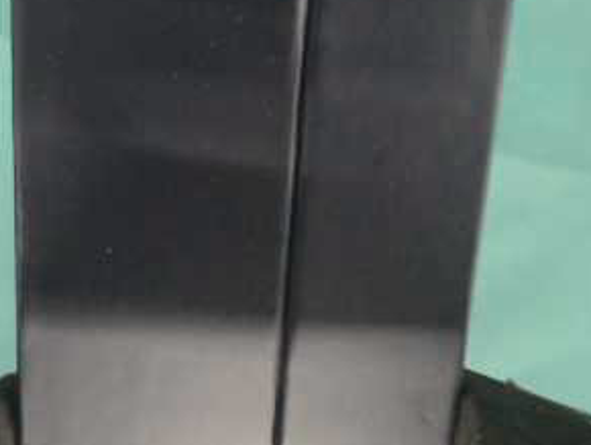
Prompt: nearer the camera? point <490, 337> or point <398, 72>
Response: point <398, 72>

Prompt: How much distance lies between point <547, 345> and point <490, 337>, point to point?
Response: 2.1 cm

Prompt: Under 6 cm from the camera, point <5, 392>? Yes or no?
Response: no

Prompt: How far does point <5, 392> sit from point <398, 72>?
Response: 5.4 cm

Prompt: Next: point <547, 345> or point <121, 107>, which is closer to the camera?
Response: point <121, 107>

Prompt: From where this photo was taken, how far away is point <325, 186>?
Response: 12.8 cm

